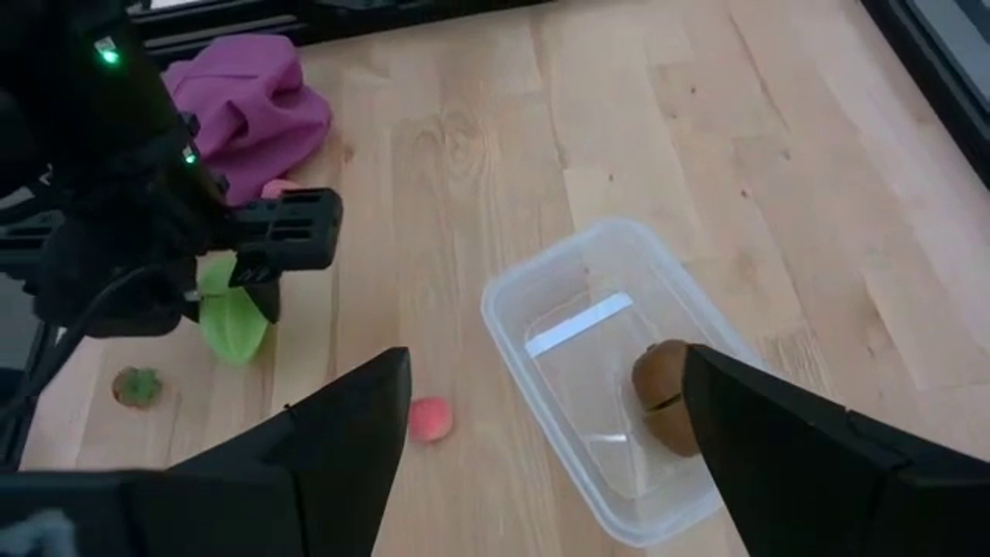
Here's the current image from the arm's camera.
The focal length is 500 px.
To center the toy kiwi at [658, 369] on the tool axis, the gripper moves 0.083 metres to the right and 0.094 metres down.
For the fingertips to be even with the toy kiwi at [658, 369], the arm must advance 0.159 metres.
